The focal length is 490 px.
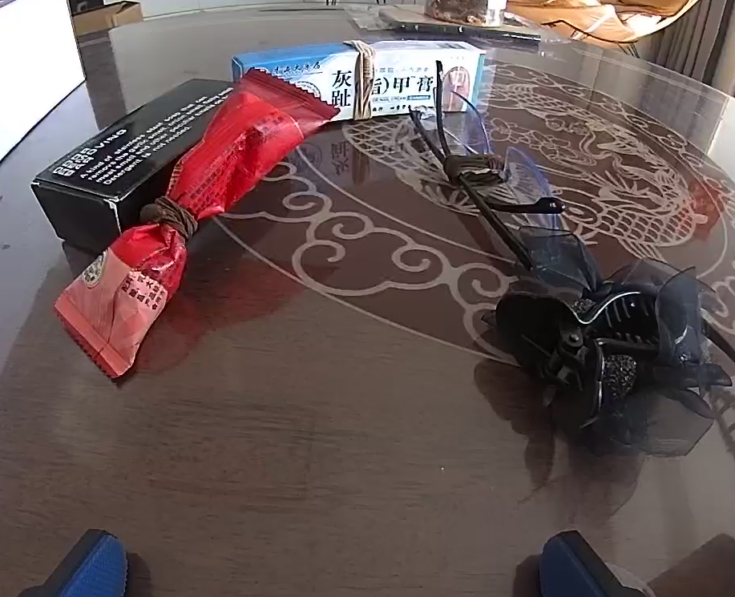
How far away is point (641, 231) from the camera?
0.214 metres

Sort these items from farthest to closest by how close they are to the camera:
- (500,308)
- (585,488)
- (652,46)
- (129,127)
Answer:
(652,46) → (129,127) → (500,308) → (585,488)

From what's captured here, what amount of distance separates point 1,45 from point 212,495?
0.320m

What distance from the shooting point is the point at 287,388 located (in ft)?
0.455

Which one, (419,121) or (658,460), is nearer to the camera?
(658,460)

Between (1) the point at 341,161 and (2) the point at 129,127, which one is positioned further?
(1) the point at 341,161

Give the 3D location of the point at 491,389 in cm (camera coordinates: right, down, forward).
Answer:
(3.7, 2.6, 14.3)

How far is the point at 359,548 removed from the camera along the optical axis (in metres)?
0.107

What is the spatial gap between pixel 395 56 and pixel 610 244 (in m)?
0.143

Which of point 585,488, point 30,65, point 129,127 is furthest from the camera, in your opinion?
point 30,65

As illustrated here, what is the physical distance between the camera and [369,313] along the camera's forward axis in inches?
6.34

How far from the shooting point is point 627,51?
1792 millimetres

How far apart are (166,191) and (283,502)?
0.118 metres

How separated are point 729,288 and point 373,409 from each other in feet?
0.622

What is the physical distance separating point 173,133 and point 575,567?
19.5cm

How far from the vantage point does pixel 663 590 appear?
3.91 inches

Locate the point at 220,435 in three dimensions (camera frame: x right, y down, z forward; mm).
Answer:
(-40, 37, 127)

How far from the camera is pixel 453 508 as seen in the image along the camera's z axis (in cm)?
11.6

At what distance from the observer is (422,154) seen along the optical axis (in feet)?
0.793

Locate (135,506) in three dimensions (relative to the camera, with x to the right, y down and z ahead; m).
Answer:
(-0.060, 0.052, 0.109)

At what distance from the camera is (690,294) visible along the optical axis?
0.397 feet

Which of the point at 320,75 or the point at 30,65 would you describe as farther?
the point at 30,65

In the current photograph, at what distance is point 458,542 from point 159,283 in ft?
0.372
